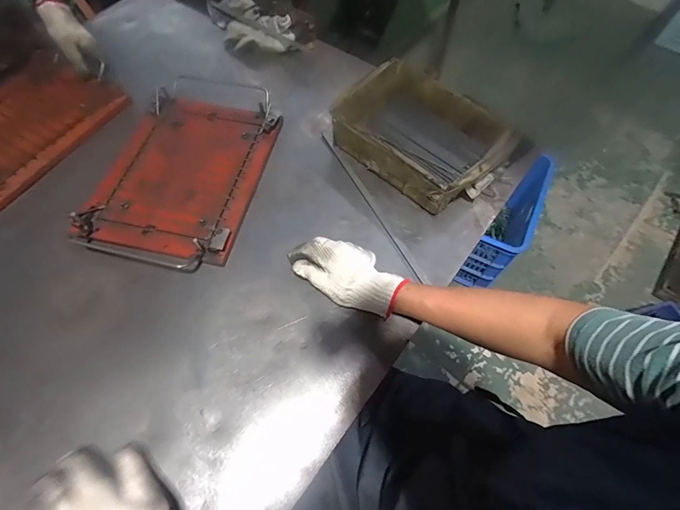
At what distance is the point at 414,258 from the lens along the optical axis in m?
0.529

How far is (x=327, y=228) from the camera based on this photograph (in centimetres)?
55.4

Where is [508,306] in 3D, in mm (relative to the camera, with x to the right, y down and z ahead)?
(179, 55, 385)

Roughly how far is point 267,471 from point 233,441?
0.174ft

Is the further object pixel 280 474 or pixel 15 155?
pixel 15 155

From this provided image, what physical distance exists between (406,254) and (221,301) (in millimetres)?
271

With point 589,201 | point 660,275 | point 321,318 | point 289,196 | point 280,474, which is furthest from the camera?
point 589,201

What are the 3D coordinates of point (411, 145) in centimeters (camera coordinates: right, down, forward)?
(12.2, -18.7, 62.4)

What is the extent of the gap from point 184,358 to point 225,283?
11.1 centimetres

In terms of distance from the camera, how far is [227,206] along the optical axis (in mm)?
563

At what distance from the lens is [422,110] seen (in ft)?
2.051

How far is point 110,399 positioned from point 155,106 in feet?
1.605

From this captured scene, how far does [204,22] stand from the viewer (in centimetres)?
80.5

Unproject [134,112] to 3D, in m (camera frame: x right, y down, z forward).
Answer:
(-0.369, -0.256, 0.654)

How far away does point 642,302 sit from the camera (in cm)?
117.8

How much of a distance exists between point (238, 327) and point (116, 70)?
582 mm

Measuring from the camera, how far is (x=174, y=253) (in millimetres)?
524

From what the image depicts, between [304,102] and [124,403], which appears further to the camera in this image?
[304,102]

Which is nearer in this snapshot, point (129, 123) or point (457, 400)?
point (457, 400)

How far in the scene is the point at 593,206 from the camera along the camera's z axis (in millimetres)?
1379

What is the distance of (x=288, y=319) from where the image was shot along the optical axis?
49.7 centimetres

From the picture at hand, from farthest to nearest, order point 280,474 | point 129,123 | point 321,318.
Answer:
point 129,123
point 321,318
point 280,474

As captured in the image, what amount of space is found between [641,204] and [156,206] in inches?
64.44
